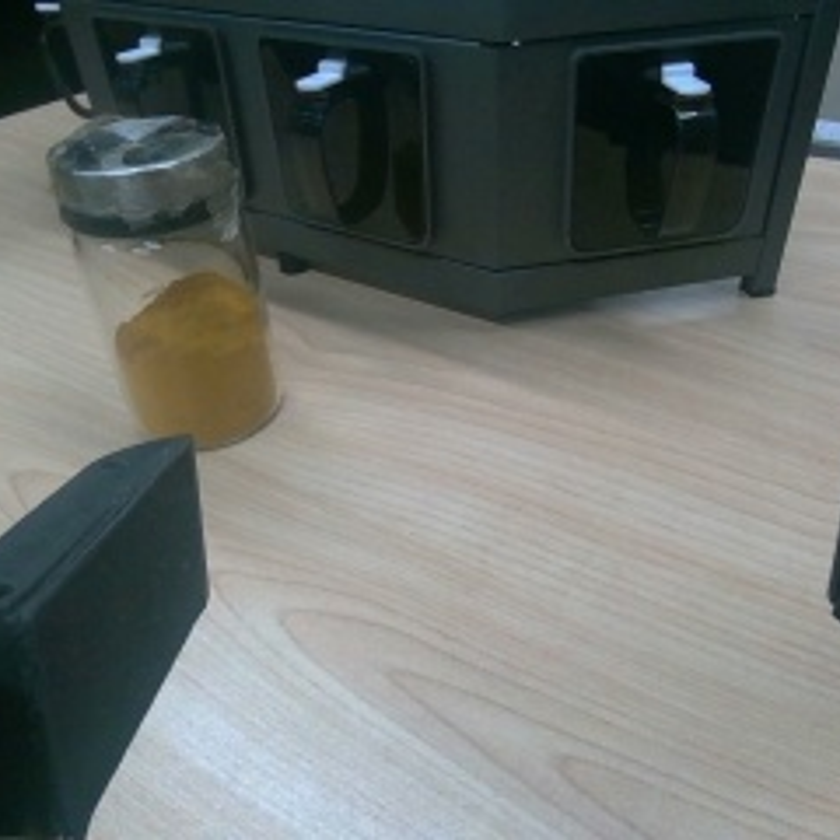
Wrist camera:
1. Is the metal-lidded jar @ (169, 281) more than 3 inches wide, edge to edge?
No
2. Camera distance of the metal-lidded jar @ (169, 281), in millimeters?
248 millimeters
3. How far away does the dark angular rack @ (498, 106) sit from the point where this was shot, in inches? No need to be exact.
11 inches
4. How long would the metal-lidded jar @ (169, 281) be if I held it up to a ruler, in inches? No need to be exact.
5 inches
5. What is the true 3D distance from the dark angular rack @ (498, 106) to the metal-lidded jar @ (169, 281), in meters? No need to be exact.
0.14 meters
